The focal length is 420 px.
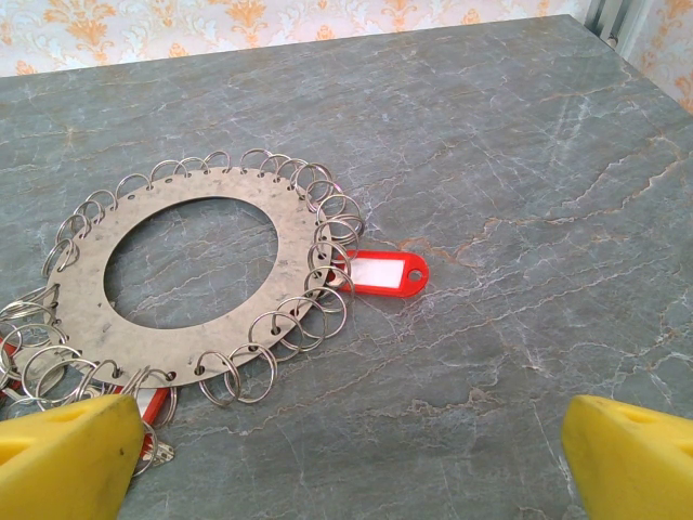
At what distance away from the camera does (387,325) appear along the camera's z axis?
187mm

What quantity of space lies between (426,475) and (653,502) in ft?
0.301

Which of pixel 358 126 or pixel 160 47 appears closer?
pixel 358 126

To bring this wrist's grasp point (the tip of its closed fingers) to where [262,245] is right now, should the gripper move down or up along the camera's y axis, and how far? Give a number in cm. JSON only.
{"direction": "up", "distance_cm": 4.1}

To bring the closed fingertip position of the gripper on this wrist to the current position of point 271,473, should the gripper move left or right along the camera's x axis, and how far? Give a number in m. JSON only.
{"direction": "left", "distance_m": 0.029}

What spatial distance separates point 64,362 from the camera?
0.179m

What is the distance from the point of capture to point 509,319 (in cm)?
18.6

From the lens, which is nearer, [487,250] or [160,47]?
[487,250]

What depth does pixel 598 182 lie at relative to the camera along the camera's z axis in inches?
9.43

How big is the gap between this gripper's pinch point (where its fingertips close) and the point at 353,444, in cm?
7.1

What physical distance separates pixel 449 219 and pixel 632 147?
0.133m

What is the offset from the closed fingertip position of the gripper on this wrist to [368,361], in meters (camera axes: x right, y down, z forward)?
(0.007, 0.009, 0.083)

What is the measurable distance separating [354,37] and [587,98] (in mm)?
208

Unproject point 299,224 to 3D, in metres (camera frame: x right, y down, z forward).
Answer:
(-0.027, -0.017, 0.224)

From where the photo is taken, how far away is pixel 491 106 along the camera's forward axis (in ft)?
0.978

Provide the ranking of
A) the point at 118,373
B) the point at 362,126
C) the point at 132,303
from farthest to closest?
the point at 362,126
the point at 132,303
the point at 118,373

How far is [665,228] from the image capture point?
215 millimetres

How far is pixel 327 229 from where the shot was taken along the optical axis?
0.219 meters

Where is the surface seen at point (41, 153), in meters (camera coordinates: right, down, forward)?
(-0.217, -0.072, 0.293)

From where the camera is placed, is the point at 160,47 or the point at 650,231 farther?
the point at 160,47

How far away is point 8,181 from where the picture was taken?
10.77 inches

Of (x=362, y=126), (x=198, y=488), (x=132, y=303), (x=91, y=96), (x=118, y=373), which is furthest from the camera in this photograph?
(x=91, y=96)

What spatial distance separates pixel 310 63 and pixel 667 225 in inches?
11.23

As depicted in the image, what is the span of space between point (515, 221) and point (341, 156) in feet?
0.371

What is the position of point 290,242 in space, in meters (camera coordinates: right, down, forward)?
(-0.030, -0.007, 0.215)

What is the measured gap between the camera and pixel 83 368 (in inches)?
7.05

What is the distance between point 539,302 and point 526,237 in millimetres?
40
